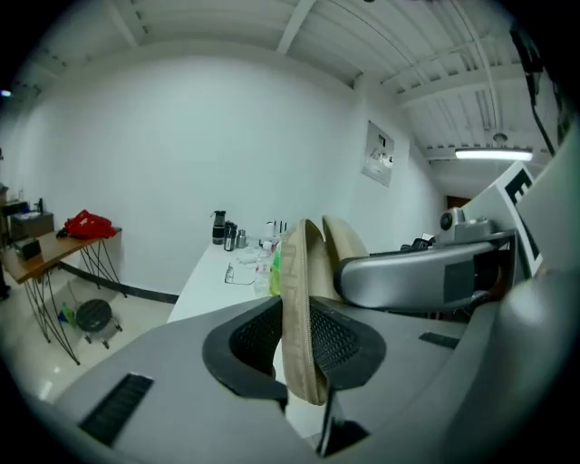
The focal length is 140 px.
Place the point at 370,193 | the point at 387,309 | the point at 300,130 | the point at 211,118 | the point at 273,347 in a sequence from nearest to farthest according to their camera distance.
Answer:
the point at 387,309 → the point at 273,347 → the point at 211,118 → the point at 300,130 → the point at 370,193

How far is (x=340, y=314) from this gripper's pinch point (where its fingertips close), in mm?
43

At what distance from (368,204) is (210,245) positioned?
1.455 metres

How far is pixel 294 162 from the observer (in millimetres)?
1127

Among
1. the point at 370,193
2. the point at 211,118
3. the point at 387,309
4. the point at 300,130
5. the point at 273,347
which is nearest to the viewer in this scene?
the point at 387,309

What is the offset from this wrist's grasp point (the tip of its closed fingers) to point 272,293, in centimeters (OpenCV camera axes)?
(-8.0, 20.4, 42.5)

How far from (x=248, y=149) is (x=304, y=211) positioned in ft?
2.346

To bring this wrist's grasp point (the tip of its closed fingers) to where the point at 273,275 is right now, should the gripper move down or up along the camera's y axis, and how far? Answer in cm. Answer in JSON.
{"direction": "down", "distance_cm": 12.5}

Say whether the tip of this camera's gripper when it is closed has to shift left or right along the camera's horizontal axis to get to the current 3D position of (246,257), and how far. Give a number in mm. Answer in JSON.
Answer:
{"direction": "left", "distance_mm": 266}

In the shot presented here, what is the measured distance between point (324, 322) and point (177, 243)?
135.4cm

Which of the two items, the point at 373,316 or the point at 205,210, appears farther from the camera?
the point at 205,210

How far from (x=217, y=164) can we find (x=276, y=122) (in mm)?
613

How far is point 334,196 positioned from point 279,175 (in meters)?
0.579

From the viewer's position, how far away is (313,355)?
0.274ft

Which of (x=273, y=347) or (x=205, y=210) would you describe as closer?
(x=273, y=347)

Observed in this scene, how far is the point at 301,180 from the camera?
1179 mm

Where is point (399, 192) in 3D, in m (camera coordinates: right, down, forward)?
(1.321, -0.464, 1.366)

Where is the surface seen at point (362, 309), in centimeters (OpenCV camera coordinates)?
(4.0, 4.4, 6.4)

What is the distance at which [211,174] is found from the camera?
0.957m

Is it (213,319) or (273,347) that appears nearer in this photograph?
(213,319)

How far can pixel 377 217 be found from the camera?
4.378 ft

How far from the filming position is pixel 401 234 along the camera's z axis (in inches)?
73.25

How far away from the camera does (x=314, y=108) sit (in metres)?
1.047

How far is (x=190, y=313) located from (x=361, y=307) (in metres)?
0.517

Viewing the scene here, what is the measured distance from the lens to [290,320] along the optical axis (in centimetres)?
9.8

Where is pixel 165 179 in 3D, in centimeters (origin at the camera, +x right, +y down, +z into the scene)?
(-100.2, -41.2, 84.3)

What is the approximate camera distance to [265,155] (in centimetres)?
104.5
